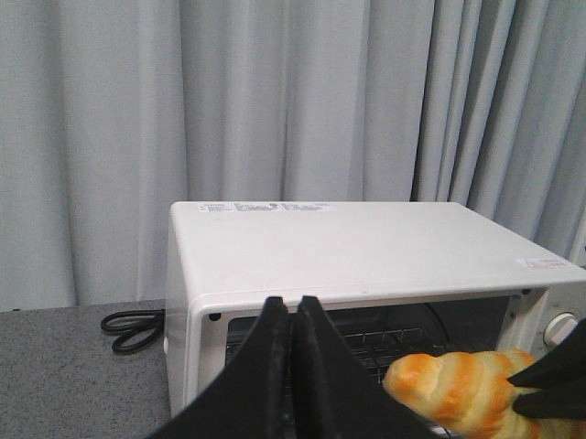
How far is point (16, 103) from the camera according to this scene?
0.52 metres

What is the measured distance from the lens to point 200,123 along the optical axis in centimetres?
63.0

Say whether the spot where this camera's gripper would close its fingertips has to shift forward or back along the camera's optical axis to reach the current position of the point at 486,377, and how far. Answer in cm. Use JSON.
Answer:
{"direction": "forward", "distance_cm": 15.9}

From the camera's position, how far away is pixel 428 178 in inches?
29.84

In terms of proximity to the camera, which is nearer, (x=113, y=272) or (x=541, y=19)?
(x=113, y=272)

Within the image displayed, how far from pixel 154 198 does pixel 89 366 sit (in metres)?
0.21

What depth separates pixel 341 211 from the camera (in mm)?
488

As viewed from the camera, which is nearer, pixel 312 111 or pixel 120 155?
pixel 120 155

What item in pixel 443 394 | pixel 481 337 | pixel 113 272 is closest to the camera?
pixel 443 394

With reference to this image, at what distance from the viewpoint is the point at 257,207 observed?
1.548 ft

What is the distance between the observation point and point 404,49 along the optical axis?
0.68m

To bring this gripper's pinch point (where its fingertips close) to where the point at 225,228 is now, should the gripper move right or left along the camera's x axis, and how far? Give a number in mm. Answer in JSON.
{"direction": "left", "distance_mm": 61}

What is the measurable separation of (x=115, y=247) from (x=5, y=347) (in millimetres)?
170

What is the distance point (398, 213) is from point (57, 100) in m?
0.43

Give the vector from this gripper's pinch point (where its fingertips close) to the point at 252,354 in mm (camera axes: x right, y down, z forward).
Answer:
(-7, -5, -34)

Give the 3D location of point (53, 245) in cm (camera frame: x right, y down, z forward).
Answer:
(-31.1, 5.7, 58.9)

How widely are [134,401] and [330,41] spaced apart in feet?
1.66

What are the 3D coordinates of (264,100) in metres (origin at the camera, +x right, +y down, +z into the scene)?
(-0.042, -0.143, 0.638)

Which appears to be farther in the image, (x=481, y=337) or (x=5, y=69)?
(x=5, y=69)

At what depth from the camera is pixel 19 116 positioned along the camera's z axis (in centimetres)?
52.9

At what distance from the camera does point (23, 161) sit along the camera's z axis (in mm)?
544

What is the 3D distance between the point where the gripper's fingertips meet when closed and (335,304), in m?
0.21

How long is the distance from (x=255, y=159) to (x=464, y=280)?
373 mm

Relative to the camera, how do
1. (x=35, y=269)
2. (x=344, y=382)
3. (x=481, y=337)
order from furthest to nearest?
1. (x=35, y=269)
2. (x=481, y=337)
3. (x=344, y=382)

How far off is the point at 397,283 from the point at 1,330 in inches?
19.53

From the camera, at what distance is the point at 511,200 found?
0.86 meters

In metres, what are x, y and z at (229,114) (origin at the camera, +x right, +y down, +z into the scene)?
(-0.088, -0.119, 0.622)
